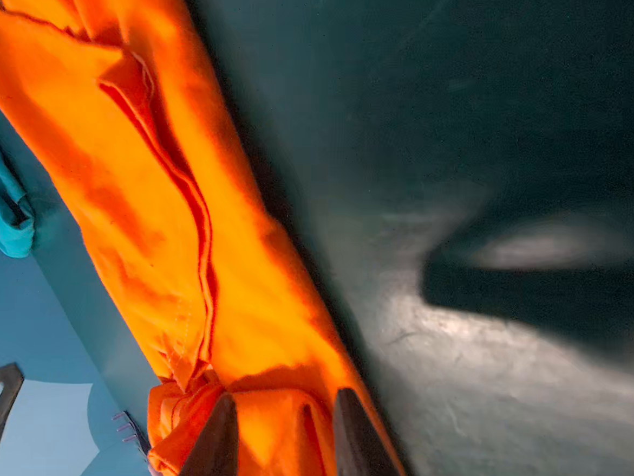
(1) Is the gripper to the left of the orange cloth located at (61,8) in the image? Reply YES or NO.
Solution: NO
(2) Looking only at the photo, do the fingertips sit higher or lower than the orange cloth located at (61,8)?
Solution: lower
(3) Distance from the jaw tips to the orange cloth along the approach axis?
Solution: 9.9 cm
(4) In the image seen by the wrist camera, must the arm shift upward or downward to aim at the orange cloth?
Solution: up
